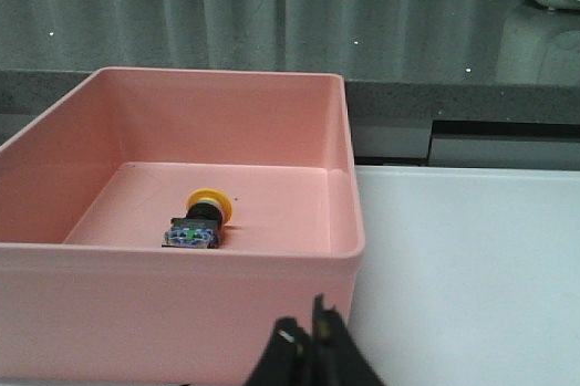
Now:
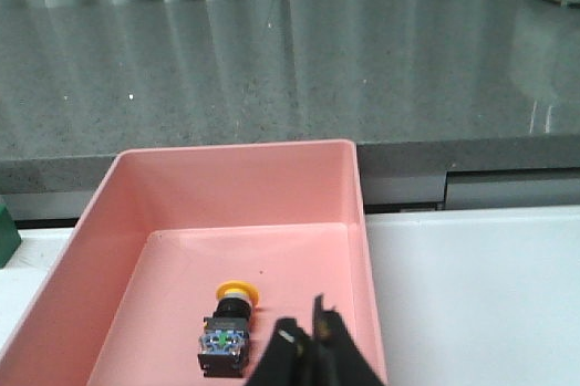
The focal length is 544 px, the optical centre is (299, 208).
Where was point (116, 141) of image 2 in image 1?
[98, 63]
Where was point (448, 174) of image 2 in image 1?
[434, 124]
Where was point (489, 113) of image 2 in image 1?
[478, 69]
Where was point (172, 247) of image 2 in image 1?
[145, 175]
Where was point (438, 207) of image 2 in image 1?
[421, 163]
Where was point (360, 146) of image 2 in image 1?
[348, 83]
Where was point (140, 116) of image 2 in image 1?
[124, 50]
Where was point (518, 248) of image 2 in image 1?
[501, 196]
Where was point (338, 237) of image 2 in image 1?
[318, 177]
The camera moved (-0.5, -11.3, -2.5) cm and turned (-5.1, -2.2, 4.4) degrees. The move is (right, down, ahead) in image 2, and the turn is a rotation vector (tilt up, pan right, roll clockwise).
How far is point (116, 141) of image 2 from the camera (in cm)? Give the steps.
Same point in image 1: (98, 63)
Lens distortion: small
Without the rotation = (98, 63) rotated by (5.1, 2.2, -4.4) degrees = (104, 28)
Disparity in y = 28 - 141 = -113 px
Pixels from centre = 28 - 208 = -180 px
Depth = (focal length × move down - pixels from centre × move ahead) / disparity = (544 × (-11.3) - (-180) × (-2.5)) / (-113) = (-6147.2 - 450) / (-113) = -6597.2 / (-113) = 58.4 cm
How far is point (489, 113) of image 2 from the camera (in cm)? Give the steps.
Same point in image 1: (478, 69)
Lens distortion: small
Without the rotation = (478, 69) rotated by (5.1, 2.2, -4.4) degrees = (493, -1)
Disparity in y = -1 - 113 = -114 px
Pixels from centre = -1 - 208 = -209 px
Depth = (focal length × move down - pixels from centre × move ahead) / disparity = (544 × (-11.3) - (-209) × (-2.5)) / (-114) = (-6147.2 - 522.5) / (-114) = -6669.7 / (-114) = 58.5 cm
